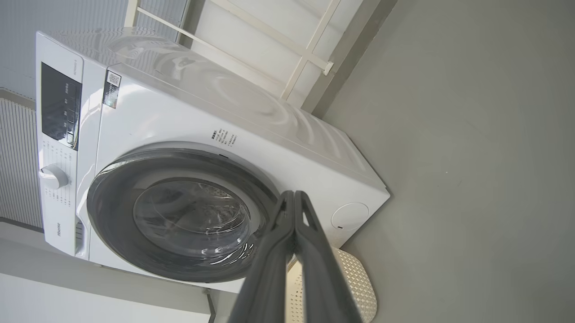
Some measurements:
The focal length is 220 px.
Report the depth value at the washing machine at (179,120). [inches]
15.8 in
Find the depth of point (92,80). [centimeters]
35.4 cm
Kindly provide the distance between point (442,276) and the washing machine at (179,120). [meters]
0.565 m
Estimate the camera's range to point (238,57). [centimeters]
105.4 cm
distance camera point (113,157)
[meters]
0.429 m
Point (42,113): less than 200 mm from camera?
no
